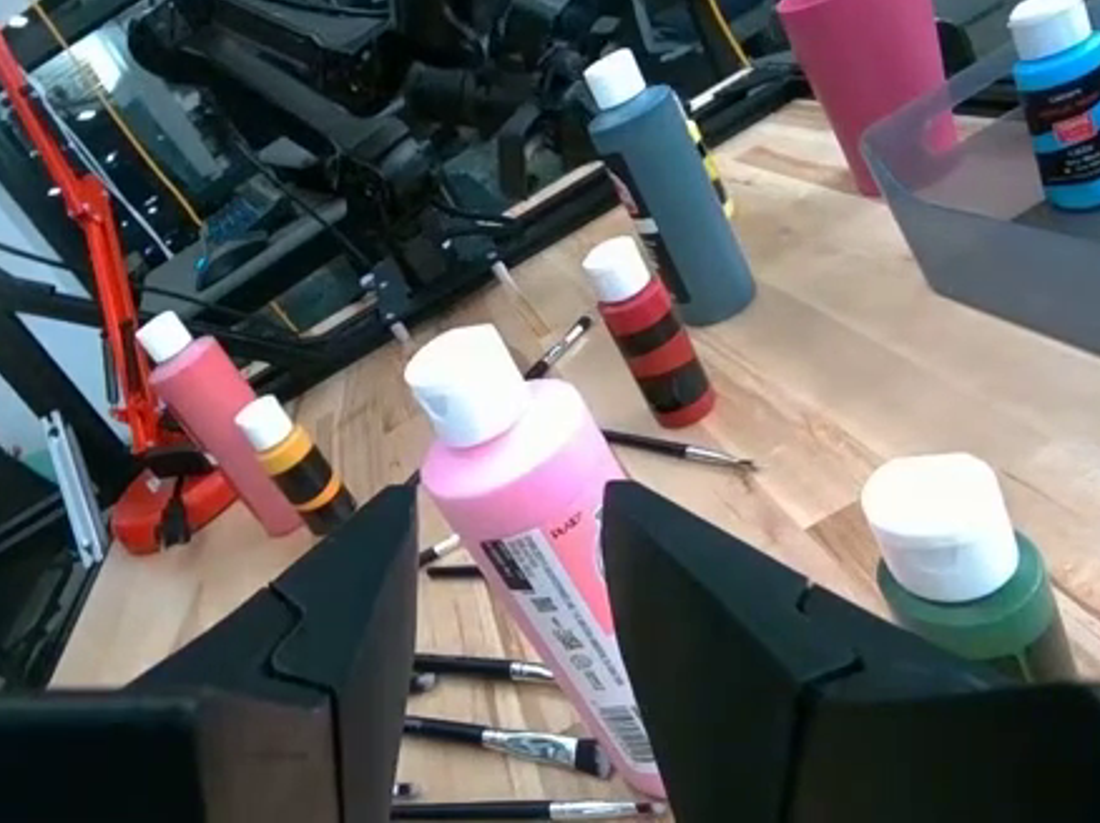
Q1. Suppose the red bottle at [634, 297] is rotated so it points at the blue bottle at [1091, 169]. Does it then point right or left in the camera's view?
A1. right

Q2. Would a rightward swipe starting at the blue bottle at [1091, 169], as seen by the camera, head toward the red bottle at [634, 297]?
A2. no

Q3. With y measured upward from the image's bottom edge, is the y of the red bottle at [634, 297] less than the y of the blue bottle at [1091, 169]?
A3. yes

